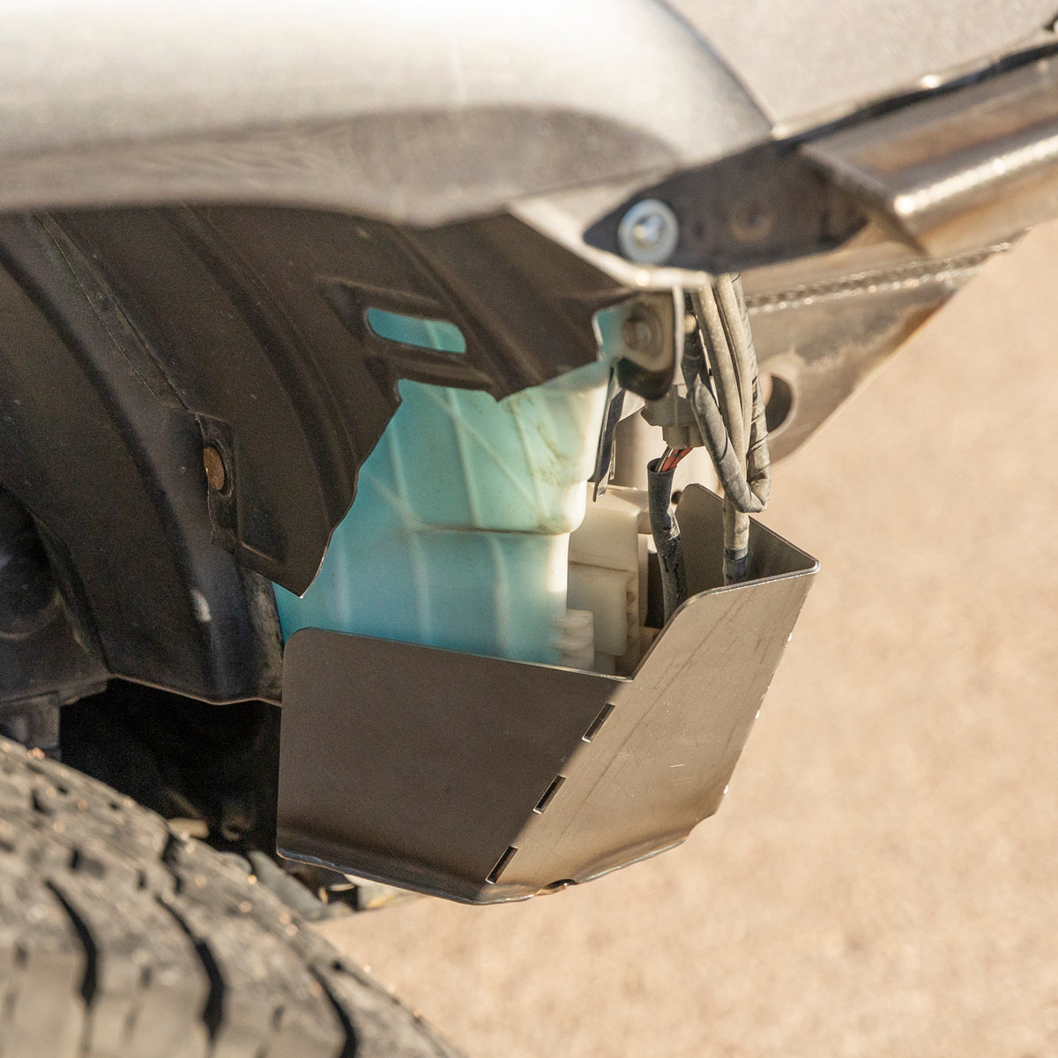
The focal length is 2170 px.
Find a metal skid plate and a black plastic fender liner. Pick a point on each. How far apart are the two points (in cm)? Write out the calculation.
Metal skid plate: pixel (528, 740), depth ≈ 123.8 cm
Black plastic fender liner: pixel (321, 347), depth ≈ 118.7 cm
Gap in the image plane ≈ 24.7 cm
Depth gap = 123.8 − 118.7 = 5.1 cm
Straight-line distance = √(gap in the image plane² + depth gap²) = √(24.7² + 5.1²) = 25.2 cm
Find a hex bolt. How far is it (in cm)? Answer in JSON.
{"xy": [649, 233], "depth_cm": 101.5}
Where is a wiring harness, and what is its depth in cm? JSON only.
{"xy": [718, 430], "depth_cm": 118.1}
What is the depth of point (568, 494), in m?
1.210
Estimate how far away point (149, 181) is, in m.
1.054
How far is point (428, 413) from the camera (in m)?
1.199
